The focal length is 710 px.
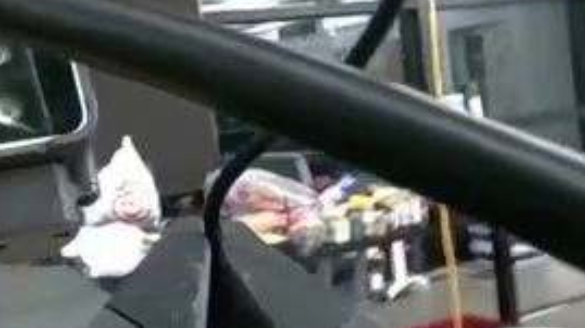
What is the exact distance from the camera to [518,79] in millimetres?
4758

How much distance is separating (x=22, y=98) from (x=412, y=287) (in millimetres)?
4039

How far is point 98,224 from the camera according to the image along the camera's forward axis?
292.9 centimetres

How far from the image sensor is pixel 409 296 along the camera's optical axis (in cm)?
406.2

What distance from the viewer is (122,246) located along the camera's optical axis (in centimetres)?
287.7

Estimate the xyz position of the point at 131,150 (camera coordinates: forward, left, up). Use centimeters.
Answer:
(321.0, 75.2, 5.9)

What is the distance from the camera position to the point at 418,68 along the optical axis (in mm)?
4297

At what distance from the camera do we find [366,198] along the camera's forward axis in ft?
8.075

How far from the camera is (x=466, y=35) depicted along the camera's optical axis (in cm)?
457.3

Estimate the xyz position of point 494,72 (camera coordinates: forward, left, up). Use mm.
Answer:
(4667, -1211, 573)

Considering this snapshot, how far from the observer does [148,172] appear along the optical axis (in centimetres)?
331.9

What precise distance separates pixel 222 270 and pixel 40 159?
0.116m

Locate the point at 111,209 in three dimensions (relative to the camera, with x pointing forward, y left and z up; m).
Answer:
(2.981, 0.784, -0.200)

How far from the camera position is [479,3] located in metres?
4.622
